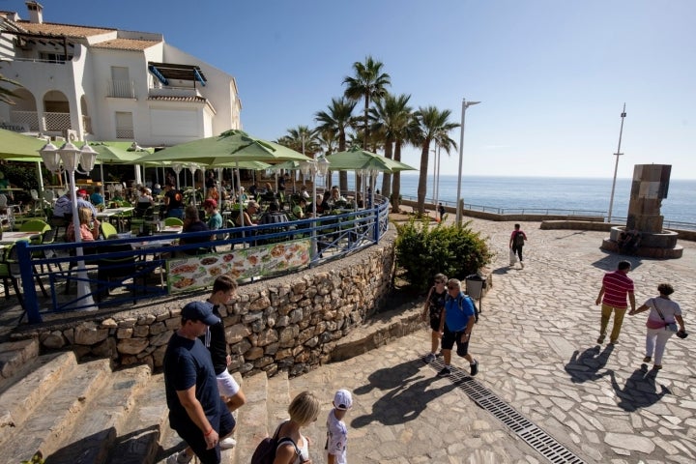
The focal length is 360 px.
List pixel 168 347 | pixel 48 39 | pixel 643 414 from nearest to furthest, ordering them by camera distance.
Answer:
pixel 168 347 → pixel 643 414 → pixel 48 39

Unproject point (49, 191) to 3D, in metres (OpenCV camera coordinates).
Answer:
(-11.28, -1.52, 13.47)

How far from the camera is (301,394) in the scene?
8.57 ft

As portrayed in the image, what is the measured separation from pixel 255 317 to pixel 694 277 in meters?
14.8

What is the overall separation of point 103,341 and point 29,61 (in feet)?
89.3

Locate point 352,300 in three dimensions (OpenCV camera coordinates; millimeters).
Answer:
(94, 1475, 7707)

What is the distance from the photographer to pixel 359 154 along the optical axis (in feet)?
35.5

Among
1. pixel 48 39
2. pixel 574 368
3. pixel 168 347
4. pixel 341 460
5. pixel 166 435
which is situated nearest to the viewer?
pixel 168 347

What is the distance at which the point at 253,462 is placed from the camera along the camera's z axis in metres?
2.45

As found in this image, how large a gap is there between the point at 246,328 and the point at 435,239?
18.8ft

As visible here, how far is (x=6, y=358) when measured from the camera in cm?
382

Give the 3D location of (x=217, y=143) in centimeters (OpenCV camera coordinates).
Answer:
(-230, -157, 631)

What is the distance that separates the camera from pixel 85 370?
4.29 meters

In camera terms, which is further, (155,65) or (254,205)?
(155,65)

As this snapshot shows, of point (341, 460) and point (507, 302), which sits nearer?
point (341, 460)

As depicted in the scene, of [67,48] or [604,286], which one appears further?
[67,48]

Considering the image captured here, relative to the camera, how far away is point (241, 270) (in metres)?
5.81

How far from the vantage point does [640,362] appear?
263 inches

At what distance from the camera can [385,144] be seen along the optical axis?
26.8 meters

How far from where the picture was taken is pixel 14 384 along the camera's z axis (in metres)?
3.65

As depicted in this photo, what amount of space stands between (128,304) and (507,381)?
631 centimetres

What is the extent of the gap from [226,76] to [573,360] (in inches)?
1347

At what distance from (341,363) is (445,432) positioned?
258 centimetres
